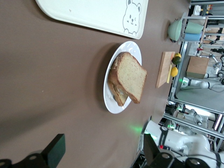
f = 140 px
Lateral shift needed to align the end effector with the plate @ (111, 103) in cm? Answer: 0.5 centimetres to the right
Distance the end effector must still advance to draw level with the plate @ (111, 103) in cm? Answer: Approx. 24.9 centimetres
